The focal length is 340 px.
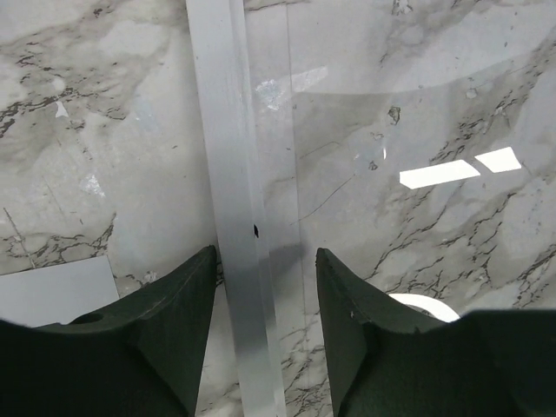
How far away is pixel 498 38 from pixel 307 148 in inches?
4.16

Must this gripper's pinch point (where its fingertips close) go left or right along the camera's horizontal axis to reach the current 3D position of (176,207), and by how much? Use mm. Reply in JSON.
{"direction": "left", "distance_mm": 38}

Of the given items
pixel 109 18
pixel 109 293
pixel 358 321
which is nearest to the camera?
pixel 358 321

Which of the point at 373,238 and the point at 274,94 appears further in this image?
the point at 373,238

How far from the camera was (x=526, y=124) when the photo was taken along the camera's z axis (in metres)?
0.172

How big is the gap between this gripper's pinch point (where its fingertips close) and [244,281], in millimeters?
16

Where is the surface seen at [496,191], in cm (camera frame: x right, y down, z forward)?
(11.3, -1.1, 17.7)

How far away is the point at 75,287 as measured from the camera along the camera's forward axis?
0.143m

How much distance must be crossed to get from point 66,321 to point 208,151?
0.096 meters

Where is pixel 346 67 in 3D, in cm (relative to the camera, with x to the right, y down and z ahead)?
(2.8, -6.3, 14.7)

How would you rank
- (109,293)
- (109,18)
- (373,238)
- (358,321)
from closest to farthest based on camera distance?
(358,321) < (109,18) < (109,293) < (373,238)

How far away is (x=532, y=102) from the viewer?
17.0cm

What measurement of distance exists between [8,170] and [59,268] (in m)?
0.043

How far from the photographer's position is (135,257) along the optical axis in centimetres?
14.6

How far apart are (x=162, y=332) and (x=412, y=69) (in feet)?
0.484

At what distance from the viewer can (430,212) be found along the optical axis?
6.76 inches

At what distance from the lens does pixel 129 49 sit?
0.129 metres

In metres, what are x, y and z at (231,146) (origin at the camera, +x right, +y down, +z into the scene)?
(-0.020, -0.027, 0.139)

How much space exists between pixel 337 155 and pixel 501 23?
0.100 meters

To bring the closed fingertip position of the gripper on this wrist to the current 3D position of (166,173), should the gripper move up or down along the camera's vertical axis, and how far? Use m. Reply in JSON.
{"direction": "up", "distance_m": 0.035}

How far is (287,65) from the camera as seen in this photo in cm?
14.2

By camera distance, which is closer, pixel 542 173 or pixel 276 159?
pixel 276 159

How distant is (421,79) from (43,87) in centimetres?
15.7

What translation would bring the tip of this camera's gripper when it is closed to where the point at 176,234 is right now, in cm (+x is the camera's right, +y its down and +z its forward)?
(-3.8, -0.9, -0.1)

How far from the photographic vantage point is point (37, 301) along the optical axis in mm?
141

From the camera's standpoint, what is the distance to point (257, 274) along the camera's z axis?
15.3 centimetres

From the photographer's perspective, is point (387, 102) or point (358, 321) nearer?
point (358, 321)
